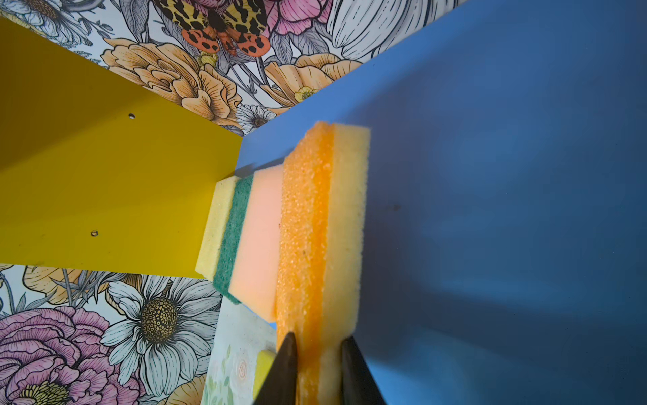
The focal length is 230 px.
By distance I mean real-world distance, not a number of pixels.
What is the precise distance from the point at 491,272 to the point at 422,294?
29 millimetres

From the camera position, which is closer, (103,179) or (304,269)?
(304,269)

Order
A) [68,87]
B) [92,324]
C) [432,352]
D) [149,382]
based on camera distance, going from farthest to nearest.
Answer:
[149,382]
[92,324]
[68,87]
[432,352]

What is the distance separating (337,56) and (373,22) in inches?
2.66

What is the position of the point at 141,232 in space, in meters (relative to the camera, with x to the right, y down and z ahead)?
(-0.207, 0.020, 0.266)

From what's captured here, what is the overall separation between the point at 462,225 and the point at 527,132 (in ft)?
0.134

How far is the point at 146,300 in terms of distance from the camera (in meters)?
0.551

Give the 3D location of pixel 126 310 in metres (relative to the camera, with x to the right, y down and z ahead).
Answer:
(-0.444, 0.208, 0.526)

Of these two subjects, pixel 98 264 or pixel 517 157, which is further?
pixel 98 264

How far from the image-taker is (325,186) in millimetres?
75

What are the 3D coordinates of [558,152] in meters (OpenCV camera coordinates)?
(0.086, -0.021, 0.081)

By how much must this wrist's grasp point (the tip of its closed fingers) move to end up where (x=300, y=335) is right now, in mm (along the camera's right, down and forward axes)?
(-5, -12, -16)

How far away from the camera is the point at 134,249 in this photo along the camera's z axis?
263 millimetres

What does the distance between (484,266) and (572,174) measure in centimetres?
4.0

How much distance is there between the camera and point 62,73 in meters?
0.226

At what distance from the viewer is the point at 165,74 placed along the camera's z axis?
0.434 m

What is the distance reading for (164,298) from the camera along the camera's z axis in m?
0.575

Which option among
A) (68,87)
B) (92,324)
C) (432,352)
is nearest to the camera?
(432,352)

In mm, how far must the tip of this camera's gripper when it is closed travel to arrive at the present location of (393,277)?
50

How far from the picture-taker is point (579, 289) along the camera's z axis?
70 millimetres

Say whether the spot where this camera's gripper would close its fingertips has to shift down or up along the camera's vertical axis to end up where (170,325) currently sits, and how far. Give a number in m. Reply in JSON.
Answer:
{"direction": "down", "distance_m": 0.214}

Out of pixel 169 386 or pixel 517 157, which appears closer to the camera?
pixel 517 157

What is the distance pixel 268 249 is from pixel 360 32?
293 millimetres

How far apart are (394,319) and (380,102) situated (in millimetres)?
123

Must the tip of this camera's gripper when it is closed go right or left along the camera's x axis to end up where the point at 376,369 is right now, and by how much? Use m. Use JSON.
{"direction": "right", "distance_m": 0.031}

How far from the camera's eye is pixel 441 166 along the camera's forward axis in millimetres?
110

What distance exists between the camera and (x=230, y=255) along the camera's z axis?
0.757ft
